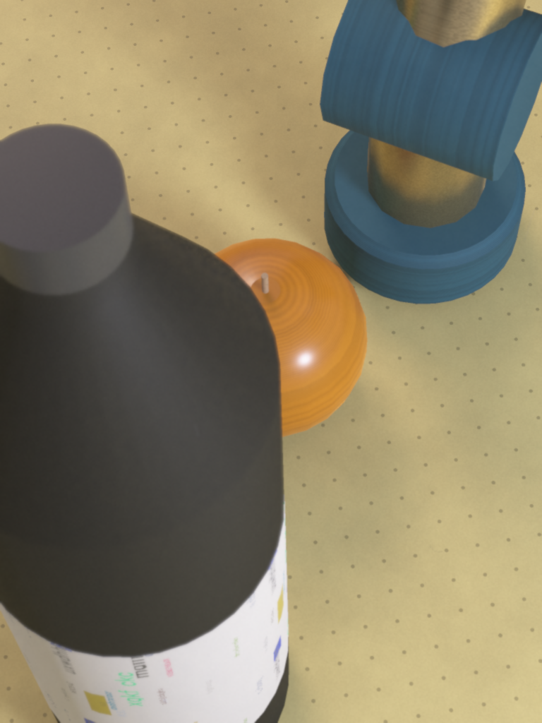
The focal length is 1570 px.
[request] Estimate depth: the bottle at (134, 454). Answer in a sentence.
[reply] Its depth is about 34.0 cm.
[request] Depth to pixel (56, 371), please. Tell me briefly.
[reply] Around 32.5 cm.
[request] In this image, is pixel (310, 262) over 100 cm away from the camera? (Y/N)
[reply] N
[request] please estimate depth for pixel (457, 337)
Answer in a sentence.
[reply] Its depth is about 64.2 cm.
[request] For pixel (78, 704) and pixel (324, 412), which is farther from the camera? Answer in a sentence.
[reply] My answer is pixel (324, 412).
